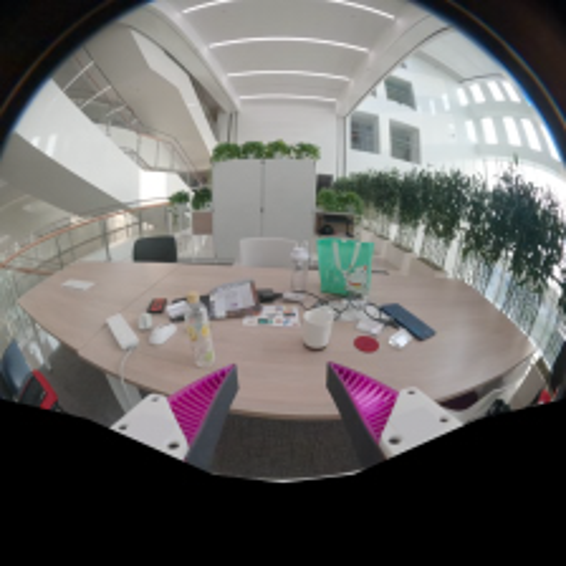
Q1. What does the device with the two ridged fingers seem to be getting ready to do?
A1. Handle items on a table

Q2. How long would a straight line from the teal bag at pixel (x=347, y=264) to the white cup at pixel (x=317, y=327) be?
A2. around 449 millimetres

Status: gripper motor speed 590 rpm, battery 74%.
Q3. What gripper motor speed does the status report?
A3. 590 rpm

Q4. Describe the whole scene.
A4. A wide fisheye view shows a light wooden table scattered with bottles, a white cup, a green bag, cables and other small items. Two gripper fingers with magenta inner faces reach in from the bottom. Behind the table are a pale cabinet topped with plants, a row of tall greenery on the right, and a bright white atrium with railings on the left.

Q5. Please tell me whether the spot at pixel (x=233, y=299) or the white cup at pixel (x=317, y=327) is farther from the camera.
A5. the spot at pixel (x=233, y=299)

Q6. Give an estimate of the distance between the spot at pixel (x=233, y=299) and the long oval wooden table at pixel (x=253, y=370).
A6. around 406 millimetres

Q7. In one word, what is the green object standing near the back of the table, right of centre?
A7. Bag

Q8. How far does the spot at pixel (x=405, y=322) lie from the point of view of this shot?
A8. around 787 millimetres

